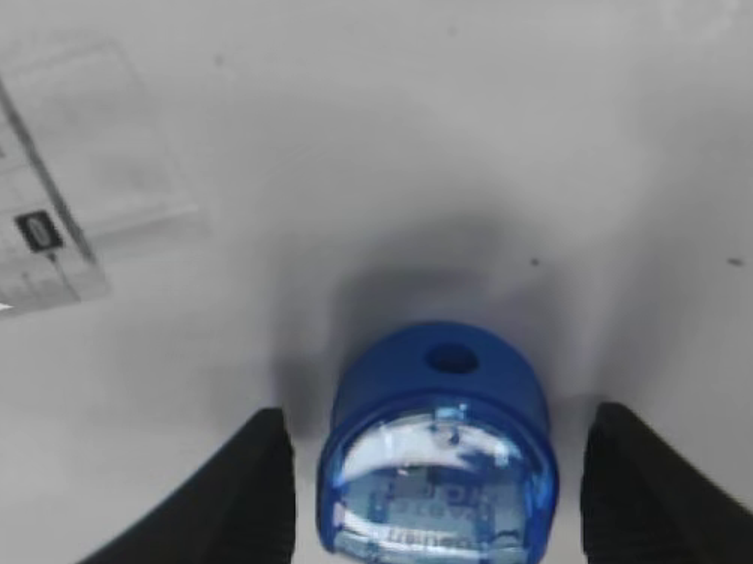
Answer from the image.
<question>how far to the blue pencil sharpener near (438, 452) from the fingertips
Tell me briefly.</question>
<answer>The blue pencil sharpener near (438, 452) sits 15 mm from the gripper's fingertips.</answer>
